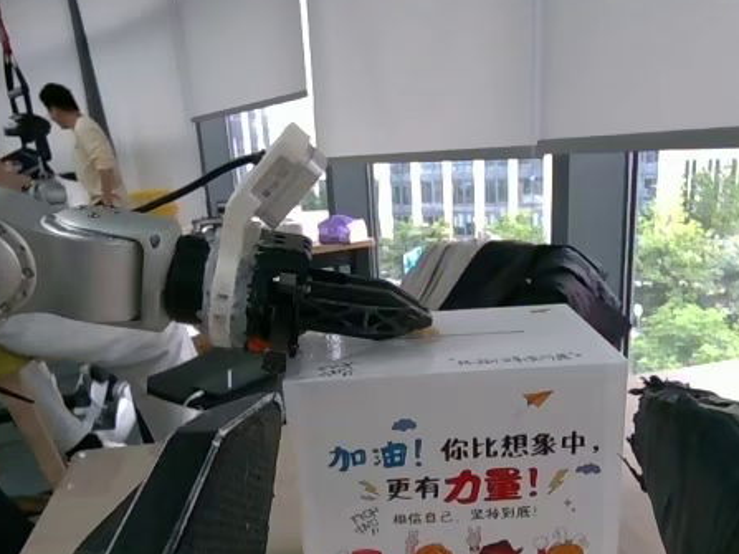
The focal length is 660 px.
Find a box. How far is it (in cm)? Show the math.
Pixel: (458, 444)
Edge pixels: (298, 477), (618, 456)
Span in the image = sqrt((618 - 298)^2 + (477 - 456)^2) = 321 px
Real span: about 15.7 cm
Depth = focal length * real span / span in the image = 660 * 15.7 / 321 = 32.3 cm
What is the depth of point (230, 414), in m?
0.088
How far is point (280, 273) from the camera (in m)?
0.332
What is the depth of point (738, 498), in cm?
7.2
